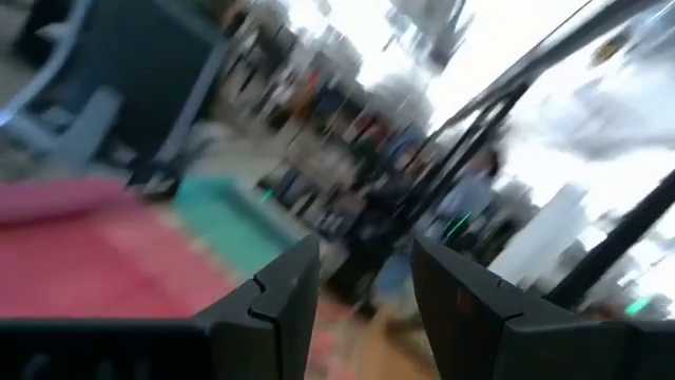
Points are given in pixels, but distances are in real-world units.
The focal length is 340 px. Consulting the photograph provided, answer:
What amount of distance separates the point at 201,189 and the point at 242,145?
363.4cm

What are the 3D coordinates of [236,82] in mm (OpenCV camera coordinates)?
(-1321, -1415, 4372)

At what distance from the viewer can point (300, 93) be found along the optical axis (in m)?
4.209

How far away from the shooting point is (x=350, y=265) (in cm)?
77.3

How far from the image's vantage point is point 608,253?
64.7cm

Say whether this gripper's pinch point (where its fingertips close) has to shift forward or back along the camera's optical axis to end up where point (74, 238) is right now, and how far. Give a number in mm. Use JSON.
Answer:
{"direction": "forward", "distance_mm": 313}

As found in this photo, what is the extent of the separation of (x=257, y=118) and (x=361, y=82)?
1384 mm

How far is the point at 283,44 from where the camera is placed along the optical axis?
4181 millimetres

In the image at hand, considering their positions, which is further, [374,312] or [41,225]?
[374,312]

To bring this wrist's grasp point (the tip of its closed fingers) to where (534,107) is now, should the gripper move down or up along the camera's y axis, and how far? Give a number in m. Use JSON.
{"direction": "up", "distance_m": 0.880}

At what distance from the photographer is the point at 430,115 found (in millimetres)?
3873

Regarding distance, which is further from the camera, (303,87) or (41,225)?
(303,87)

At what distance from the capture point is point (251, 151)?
417.9 centimetres

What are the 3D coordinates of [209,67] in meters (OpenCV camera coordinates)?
(-0.232, -0.224, 0.604)

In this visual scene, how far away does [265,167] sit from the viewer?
155.72 inches

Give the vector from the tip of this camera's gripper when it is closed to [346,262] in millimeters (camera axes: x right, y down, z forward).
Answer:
(5, 137, 666)

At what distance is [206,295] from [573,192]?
3.866m

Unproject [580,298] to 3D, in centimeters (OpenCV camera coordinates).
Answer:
(46.9, 20.4, 65.8)

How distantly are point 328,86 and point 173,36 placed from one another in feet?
12.107

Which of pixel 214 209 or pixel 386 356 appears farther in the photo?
pixel 214 209

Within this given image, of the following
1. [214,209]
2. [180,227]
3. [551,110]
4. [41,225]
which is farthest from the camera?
[551,110]

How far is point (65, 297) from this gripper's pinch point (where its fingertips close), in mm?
393

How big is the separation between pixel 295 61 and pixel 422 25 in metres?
1.532

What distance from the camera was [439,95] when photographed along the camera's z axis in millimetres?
3795

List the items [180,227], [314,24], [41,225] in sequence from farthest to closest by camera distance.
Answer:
1. [314,24]
2. [180,227]
3. [41,225]

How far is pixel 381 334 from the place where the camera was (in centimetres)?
66.2

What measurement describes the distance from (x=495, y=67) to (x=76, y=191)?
3.952 m
